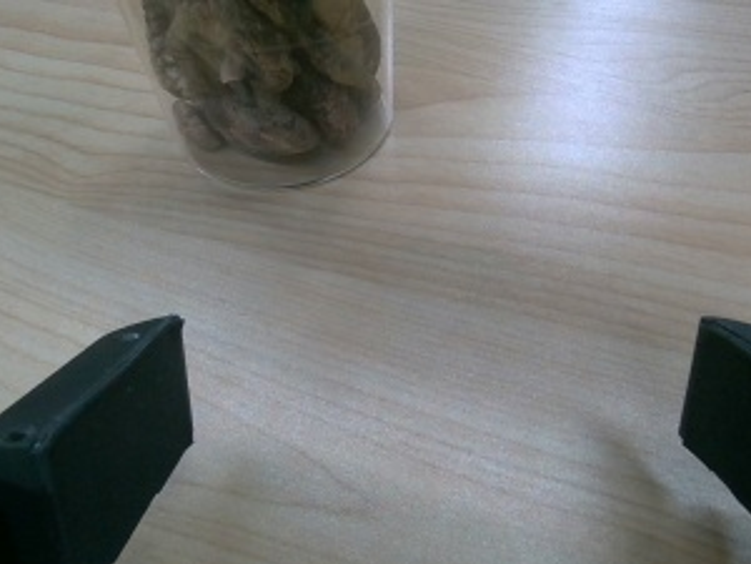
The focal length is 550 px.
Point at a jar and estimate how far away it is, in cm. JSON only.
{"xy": [266, 68], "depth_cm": 12.0}
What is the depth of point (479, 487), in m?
0.104
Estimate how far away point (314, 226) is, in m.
0.141
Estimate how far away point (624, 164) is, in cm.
15.2
